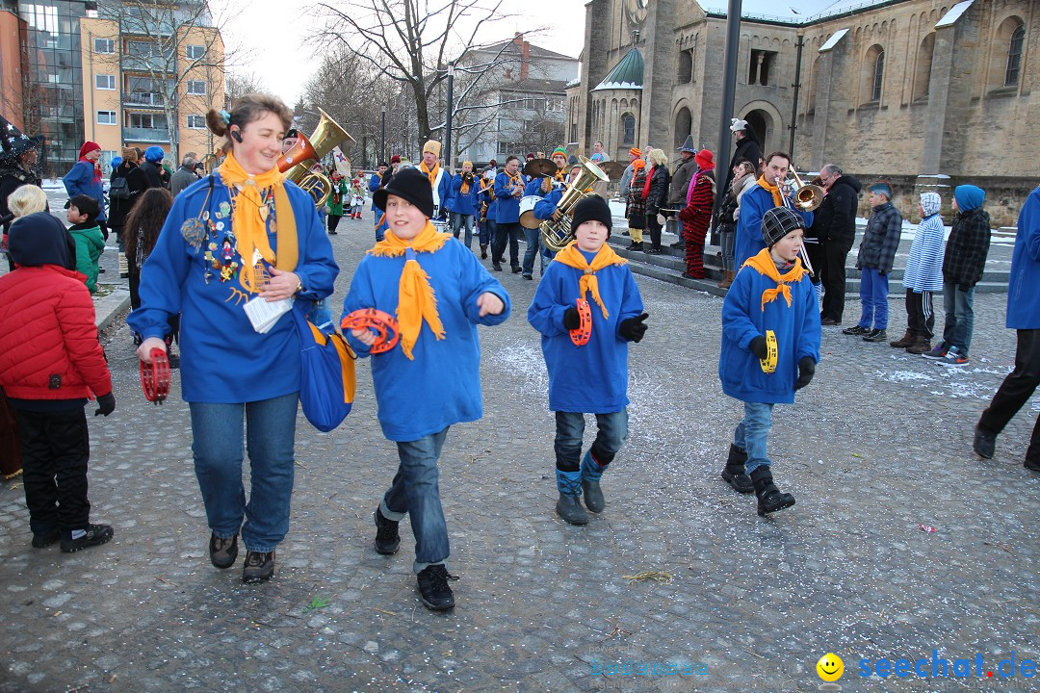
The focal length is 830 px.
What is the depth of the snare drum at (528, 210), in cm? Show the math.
Opposite edges: (531, 195), (528, 229)
Real span ≈ 38.0 cm
Apparent span = √((531 − 528)² + (229 − 195)²) = 34 px
Depth = focal length × real span / apparent span = 830 × 38.0 / 34 = 927.6 cm
